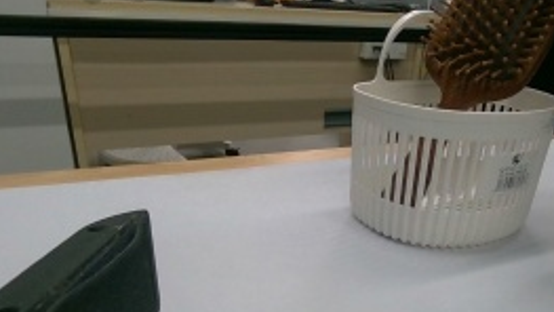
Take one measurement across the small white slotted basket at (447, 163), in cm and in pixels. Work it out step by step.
Real span ≈ 15.1 cm
Edge pixels: (354, 91), (529, 201)
Span in pixels = √((529 − 354)² + (201 − 91)²) = 207 px
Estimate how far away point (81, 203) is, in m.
0.370
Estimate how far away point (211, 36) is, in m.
1.054
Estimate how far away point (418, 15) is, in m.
0.348
